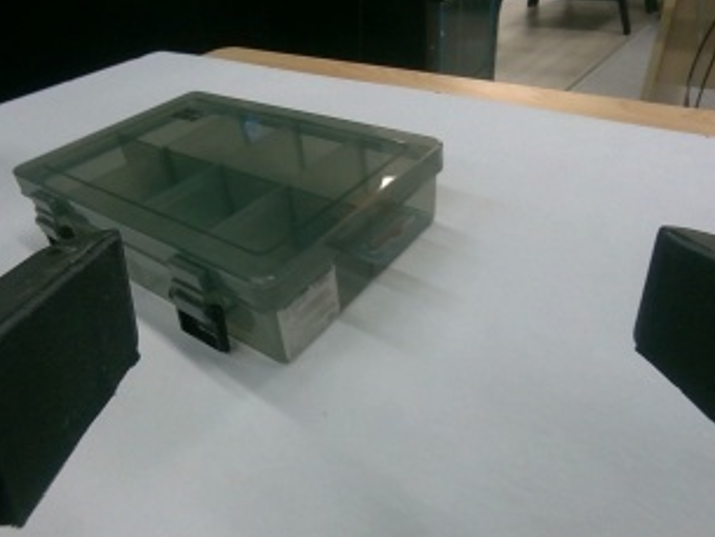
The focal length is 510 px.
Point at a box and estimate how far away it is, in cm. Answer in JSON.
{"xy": [228, 198], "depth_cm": 25.0}
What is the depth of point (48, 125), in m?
0.47
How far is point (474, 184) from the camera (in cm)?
31.4
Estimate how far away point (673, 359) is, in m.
0.08
